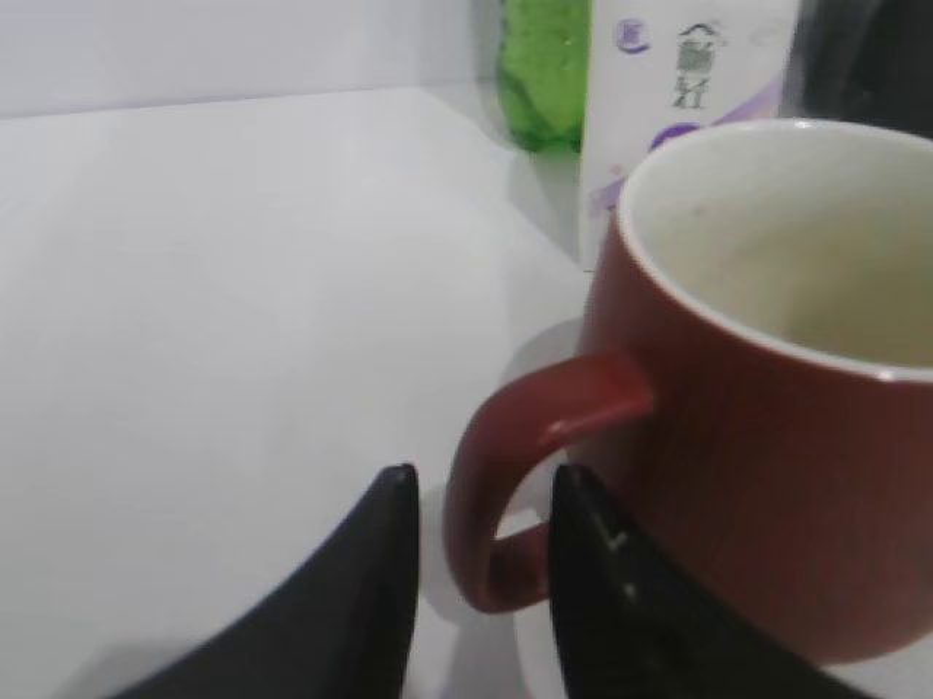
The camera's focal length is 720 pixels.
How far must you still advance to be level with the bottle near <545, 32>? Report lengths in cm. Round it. 21 cm
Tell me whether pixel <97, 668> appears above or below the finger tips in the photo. Below
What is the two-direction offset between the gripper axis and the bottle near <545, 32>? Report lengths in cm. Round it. Right: 3 cm, then up: 8 cm
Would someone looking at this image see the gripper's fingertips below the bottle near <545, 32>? Yes
